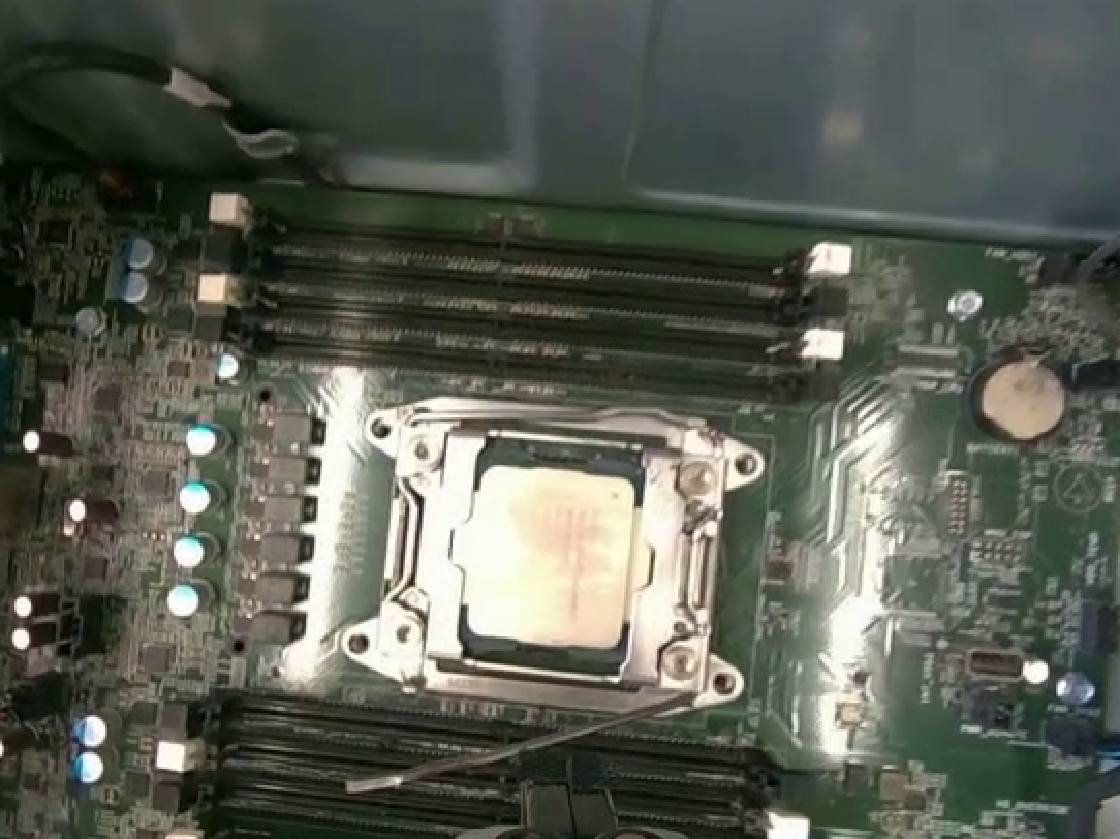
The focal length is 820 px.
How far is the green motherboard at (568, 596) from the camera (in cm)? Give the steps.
Real size ≈ 28.7 cm
Edge pixels: (17, 561), (1112, 632)
Size in pixels = √((1112 - 17)² + (632 - 561)²) = 1097 px
Depth = focal length × real size / size in pixels = 820 × 28.7 / 1097 = 21.5 cm
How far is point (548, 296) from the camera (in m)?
0.214
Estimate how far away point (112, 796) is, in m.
0.216
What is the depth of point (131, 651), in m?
0.218
